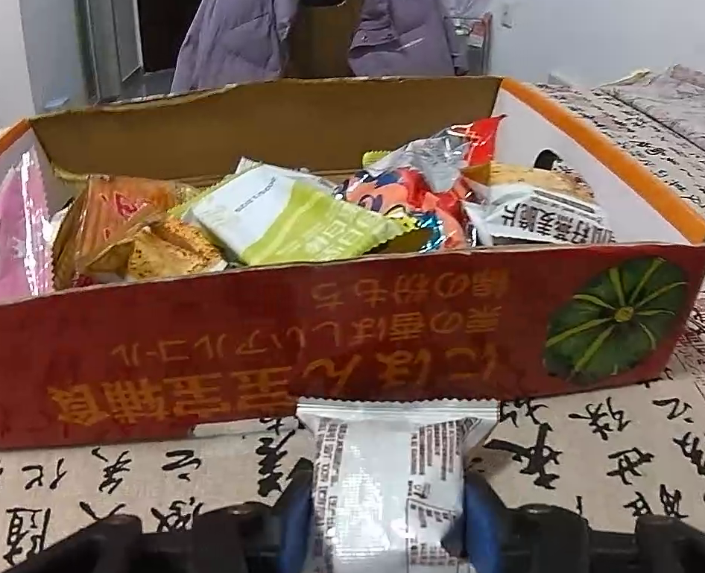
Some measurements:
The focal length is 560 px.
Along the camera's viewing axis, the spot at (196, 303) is 150 mm out.
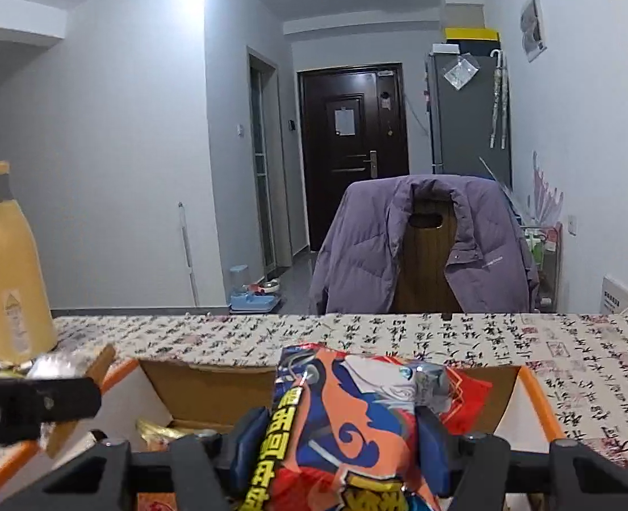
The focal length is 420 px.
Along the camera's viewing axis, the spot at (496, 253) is 1035 mm out.
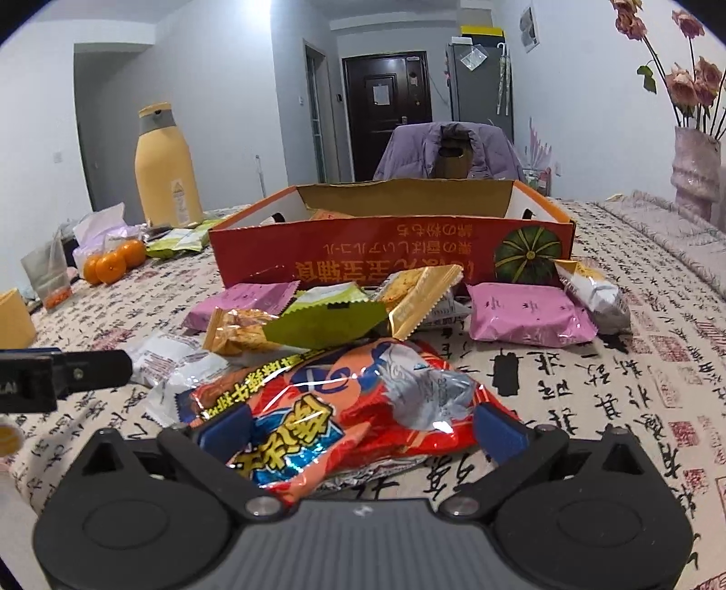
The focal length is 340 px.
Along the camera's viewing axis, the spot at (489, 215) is 435 mm out.
